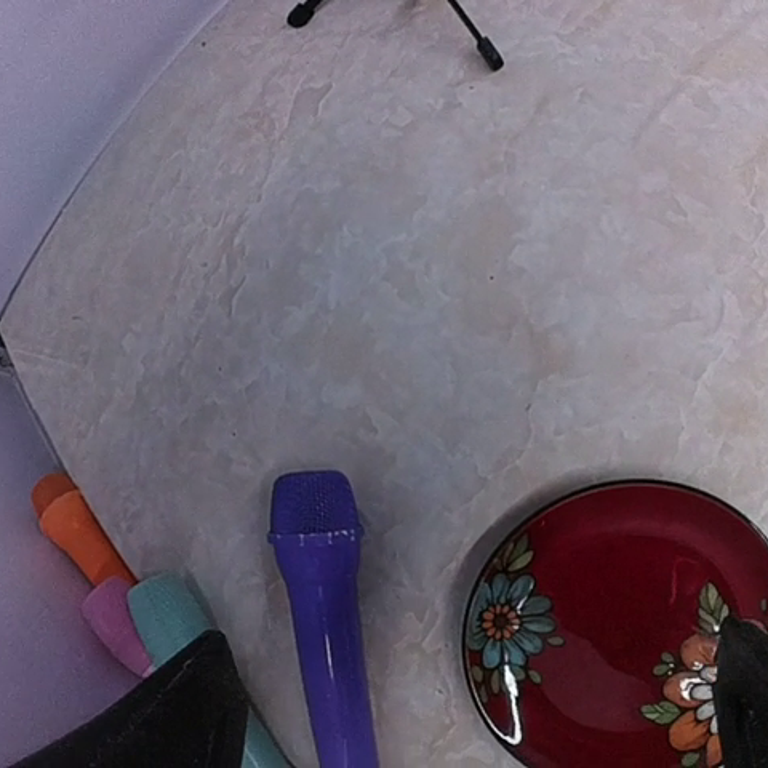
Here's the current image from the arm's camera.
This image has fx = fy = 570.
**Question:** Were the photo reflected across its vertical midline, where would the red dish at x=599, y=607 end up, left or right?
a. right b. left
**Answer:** b

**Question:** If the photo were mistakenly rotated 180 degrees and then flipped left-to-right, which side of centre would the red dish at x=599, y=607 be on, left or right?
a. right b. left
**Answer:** a

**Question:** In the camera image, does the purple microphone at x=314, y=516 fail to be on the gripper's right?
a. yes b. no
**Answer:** a

